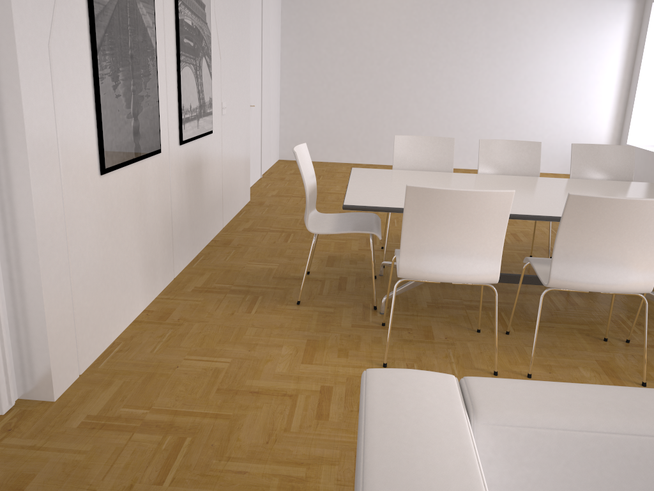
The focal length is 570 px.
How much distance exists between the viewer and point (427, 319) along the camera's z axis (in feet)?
11.0

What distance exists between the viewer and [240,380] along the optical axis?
263 cm

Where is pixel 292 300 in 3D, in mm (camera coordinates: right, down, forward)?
(-215, 419, 3567)

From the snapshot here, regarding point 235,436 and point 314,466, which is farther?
point 235,436

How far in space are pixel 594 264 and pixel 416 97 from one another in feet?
21.0

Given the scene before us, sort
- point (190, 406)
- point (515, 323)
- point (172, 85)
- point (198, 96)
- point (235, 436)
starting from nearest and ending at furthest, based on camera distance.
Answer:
point (235, 436) → point (190, 406) → point (515, 323) → point (172, 85) → point (198, 96)

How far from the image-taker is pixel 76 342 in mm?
2579

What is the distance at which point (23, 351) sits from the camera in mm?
2358

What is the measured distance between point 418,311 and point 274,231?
1.93 metres

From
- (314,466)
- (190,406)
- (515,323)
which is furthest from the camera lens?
(515,323)

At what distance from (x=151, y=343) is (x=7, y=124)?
4.33 ft

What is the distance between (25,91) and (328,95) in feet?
22.6

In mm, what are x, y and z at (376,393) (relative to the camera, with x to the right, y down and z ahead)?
(88, 283, 1005)

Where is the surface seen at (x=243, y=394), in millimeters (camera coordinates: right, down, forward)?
(-371, 714, 2521)

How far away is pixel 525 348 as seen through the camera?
305 centimetres

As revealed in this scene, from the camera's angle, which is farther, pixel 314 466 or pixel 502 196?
pixel 502 196

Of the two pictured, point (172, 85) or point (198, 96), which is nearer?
point (172, 85)

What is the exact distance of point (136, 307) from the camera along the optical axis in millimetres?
3236

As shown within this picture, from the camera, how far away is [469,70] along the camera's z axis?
8.42 m

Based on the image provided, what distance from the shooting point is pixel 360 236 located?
5.01 m

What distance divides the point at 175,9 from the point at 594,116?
6972mm

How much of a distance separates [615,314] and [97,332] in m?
3.03

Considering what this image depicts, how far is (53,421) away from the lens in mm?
2280
